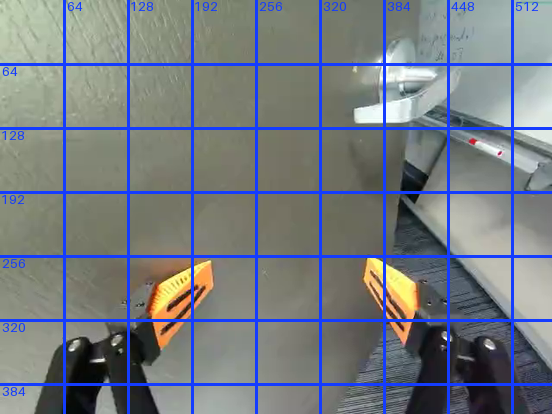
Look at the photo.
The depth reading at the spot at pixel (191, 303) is 6.1 inches.
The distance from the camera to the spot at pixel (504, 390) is 3.1 inches.
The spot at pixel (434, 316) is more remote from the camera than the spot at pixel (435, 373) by 1.0 inches.
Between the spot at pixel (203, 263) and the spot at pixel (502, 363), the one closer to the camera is the spot at pixel (502, 363).
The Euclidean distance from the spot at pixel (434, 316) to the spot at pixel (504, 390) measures 1.5 inches.
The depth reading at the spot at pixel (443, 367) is 3.5 inches.
